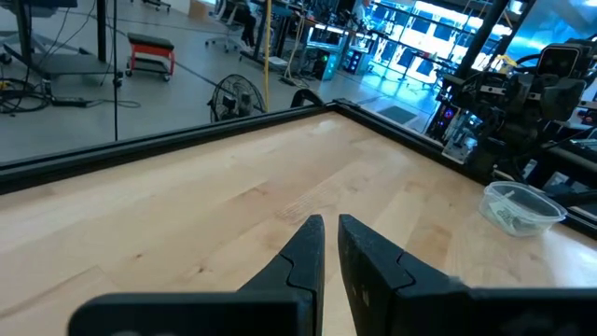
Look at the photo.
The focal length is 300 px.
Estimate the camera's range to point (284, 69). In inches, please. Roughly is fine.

188in

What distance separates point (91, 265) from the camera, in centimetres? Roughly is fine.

22cm

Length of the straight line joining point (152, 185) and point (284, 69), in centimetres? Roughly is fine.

473cm

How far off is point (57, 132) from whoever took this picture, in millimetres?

1777mm

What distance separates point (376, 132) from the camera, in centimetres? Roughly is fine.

74cm

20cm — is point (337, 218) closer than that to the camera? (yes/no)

No

